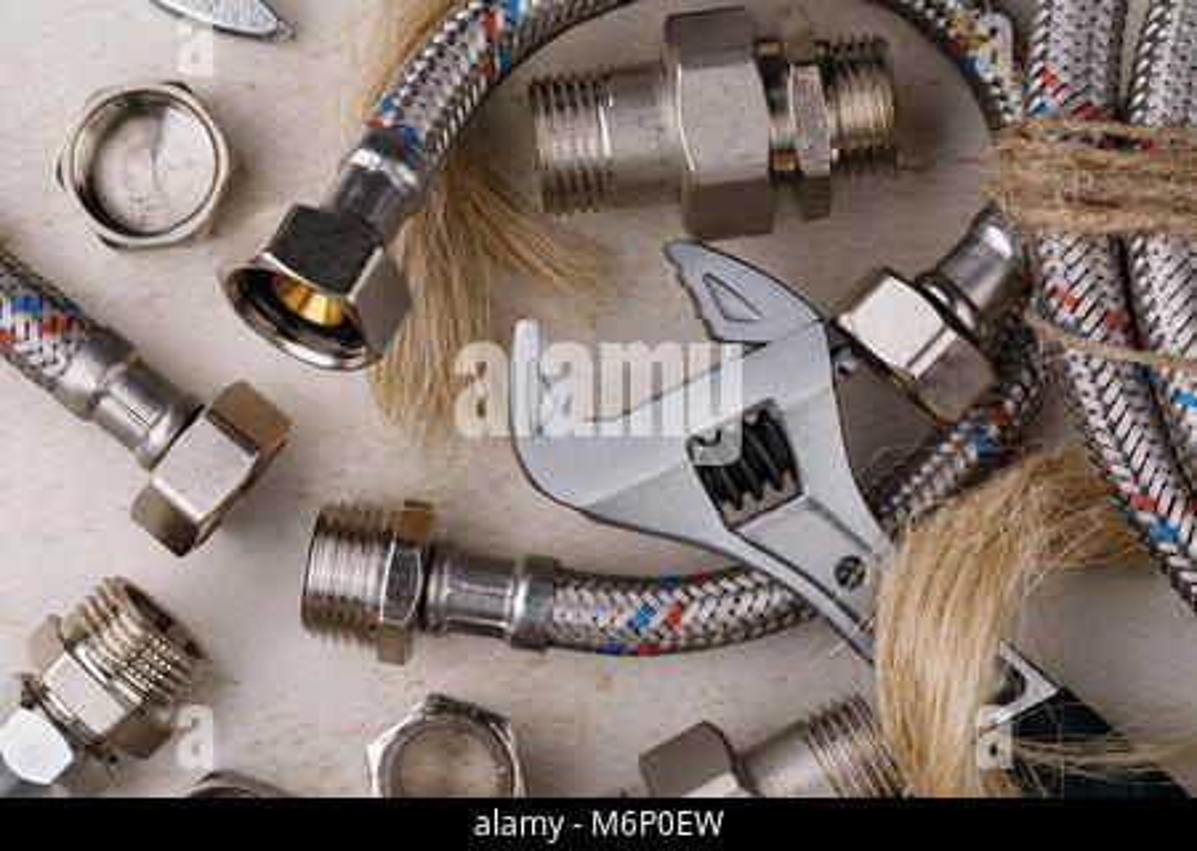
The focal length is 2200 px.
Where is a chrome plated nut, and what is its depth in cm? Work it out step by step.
Position in the image: (317, 285)
Endpoints: (243, 243), (397, 331)
Apparent size = sqrt((397 - 243)**2 + (331 - 243)**2) = 177 px
Physical size ~ 2.6 cm
Distance from the camera = focal length * physical size / apparent size = 2200 * 2.6 / 177 = 32.3 cm
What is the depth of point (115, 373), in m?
0.35
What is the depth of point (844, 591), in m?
0.34
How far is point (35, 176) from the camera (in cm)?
36.9
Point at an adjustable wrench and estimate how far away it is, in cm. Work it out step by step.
Position in the image: (762, 477)
Endpoints: (522, 323), (1182, 791)
Apparent size = sqrt((1182 - 522)**2 + (791 - 323)**2) = 809 px
Physical size ~ 12.4 cm
Distance from the camera = focal length * physical size / apparent size = 2200 * 12.4 / 809 = 33.7 cm
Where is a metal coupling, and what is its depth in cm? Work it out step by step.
Position in the image: (780, 761)
Endpoints: (642, 769), (887, 753)
Apparent size = sqrt((887 - 642)**2 + (769 - 753)**2) = 246 px
Physical size ~ 3.8 cm
Distance from the camera = focal length * physical size / apparent size = 2200 * 3.8 / 246 = 34.0 cm
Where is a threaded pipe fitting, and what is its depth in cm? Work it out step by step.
Position in the image: (368, 578)
Endpoints: (360, 642), (376, 509)
Apparent size = sqrt((376 - 360)**2 + (642 - 509)**2) = 134 px
Physical size ~ 2.1 cm
Distance from the camera = focal length * physical size / apparent size = 2200 * 2.1 / 134 = 34.5 cm
